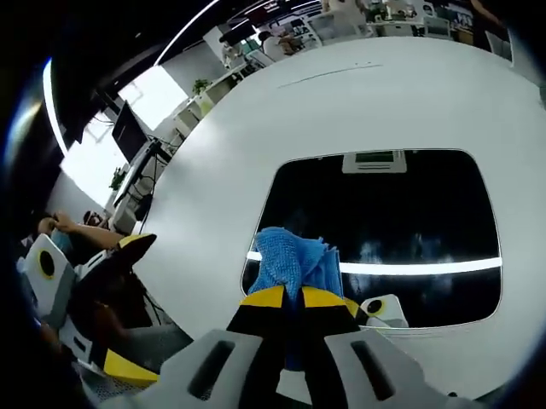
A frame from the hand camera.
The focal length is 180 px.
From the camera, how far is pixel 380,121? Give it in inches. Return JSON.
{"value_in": 7.5}
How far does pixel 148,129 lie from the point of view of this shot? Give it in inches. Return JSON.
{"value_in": 129.1}
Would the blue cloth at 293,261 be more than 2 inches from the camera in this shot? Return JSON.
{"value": true}
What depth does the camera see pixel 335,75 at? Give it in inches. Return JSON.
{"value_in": 13.4}
